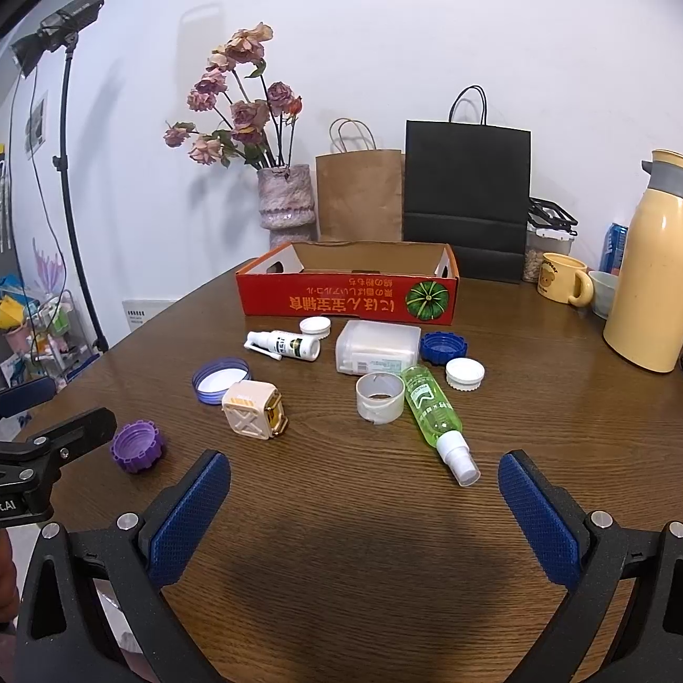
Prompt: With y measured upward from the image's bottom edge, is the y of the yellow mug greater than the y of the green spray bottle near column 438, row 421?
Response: yes

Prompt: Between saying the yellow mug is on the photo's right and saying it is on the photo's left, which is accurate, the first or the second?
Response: the first

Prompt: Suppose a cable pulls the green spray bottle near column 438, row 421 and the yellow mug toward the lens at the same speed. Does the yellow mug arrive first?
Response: no

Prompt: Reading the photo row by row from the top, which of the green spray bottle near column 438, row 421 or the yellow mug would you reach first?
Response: the yellow mug

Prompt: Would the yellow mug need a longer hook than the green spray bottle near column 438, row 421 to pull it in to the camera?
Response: yes

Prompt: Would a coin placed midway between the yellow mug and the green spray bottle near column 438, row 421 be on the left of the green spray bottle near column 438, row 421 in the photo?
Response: no

